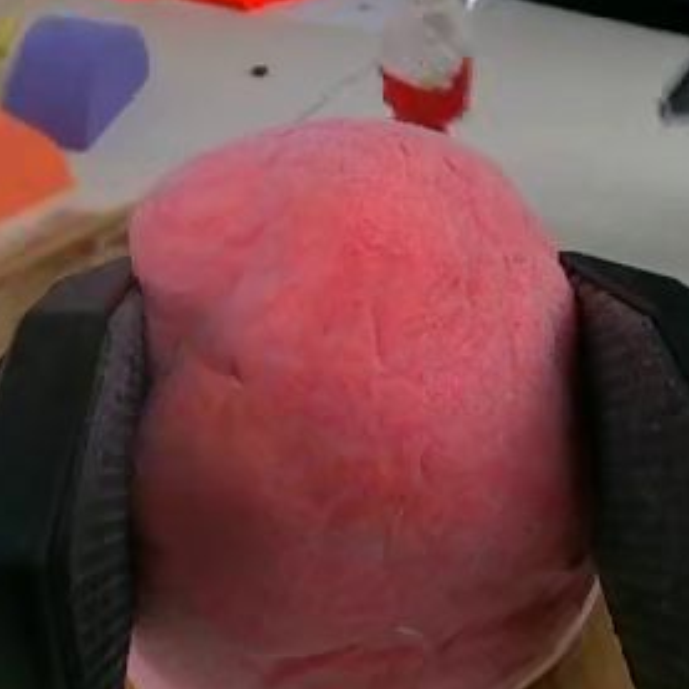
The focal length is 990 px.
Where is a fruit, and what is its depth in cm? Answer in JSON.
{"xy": [349, 429], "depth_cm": 7.7}
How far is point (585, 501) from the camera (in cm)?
8.6
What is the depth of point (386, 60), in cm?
23.8
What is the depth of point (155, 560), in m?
0.082
